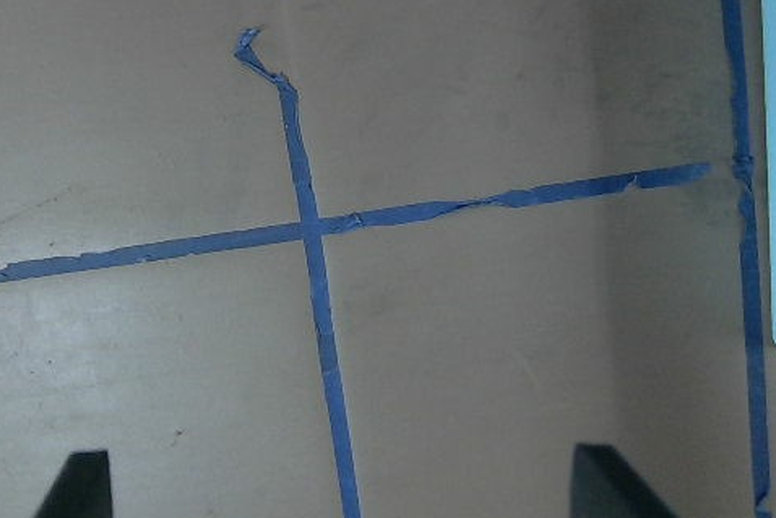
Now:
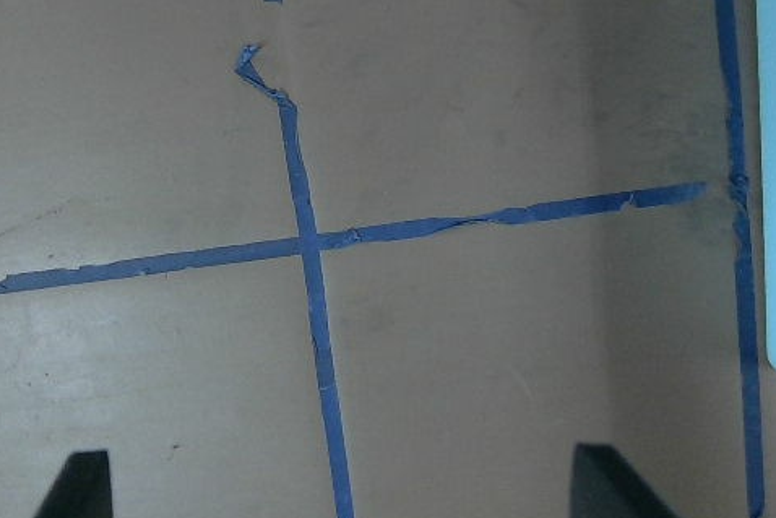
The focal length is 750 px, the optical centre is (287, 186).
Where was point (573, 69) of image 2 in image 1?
[576, 49]
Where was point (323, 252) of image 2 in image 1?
[325, 237]
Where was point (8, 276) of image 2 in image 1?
[9, 265]
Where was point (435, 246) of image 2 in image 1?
[438, 229]
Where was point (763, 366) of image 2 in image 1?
[769, 348]
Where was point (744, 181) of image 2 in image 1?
[749, 160]
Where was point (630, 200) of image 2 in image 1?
[634, 181]
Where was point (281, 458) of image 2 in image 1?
[285, 444]
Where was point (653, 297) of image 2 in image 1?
[657, 279]
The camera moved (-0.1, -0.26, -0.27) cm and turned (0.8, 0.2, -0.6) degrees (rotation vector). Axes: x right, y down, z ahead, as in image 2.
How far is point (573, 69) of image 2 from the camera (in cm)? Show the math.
Same point in image 1: (576, 49)
Lens distortion: small
With the camera's turn undone = (576, 49) rotated by (-0.8, -0.2, 0.6) degrees = (574, 63)
Shift in y = 63 - 69 = -6 px, too small to triangulate
Estimated depth ≈ 40.6 cm
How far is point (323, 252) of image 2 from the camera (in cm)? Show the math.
Same point in image 1: (325, 237)
Lens distortion: small
With the camera's turn undone = (325, 237) rotated by (-0.8, -0.2, 0.6) degrees = (322, 248)
Shift in y = 248 - 252 = -4 px, too small to triangulate
Estimated depth ≈ 42.4 cm
